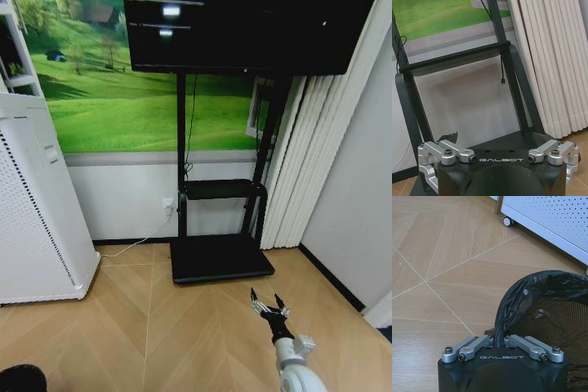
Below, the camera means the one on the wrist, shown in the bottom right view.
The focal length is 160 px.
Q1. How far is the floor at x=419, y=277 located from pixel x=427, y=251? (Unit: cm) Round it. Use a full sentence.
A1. A straight line from the floor at x=419, y=277 to pixel x=427, y=251 would be 14 centimetres long.

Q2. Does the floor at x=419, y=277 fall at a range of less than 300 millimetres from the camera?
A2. No

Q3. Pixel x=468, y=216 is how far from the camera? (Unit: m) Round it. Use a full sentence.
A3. From the lens, pixel x=468, y=216 is about 0.83 metres away.

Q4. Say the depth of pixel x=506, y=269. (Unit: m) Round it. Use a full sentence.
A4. Measured from the camera, pixel x=506, y=269 is 0.63 metres away.

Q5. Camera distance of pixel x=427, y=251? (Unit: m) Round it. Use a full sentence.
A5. Pixel x=427, y=251 has a depth from the camera of 0.63 metres.

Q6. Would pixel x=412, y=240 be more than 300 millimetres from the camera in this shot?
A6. Yes

